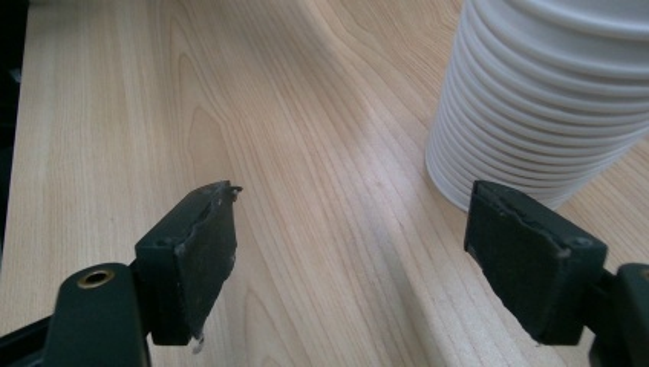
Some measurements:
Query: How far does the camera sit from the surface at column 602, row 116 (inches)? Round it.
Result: about 4 in
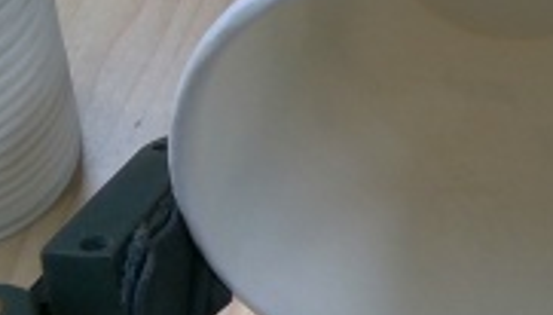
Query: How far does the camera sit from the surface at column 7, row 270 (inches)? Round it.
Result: about 8 in
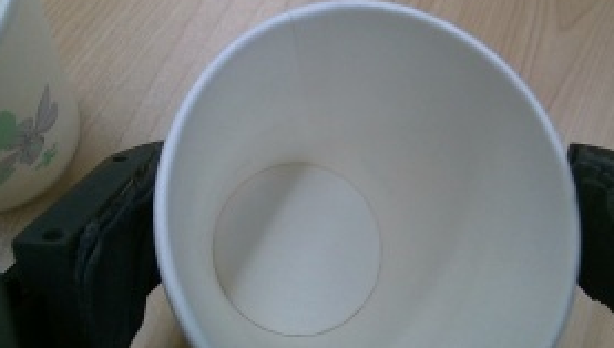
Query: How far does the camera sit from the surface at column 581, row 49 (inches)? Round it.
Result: about 8 in
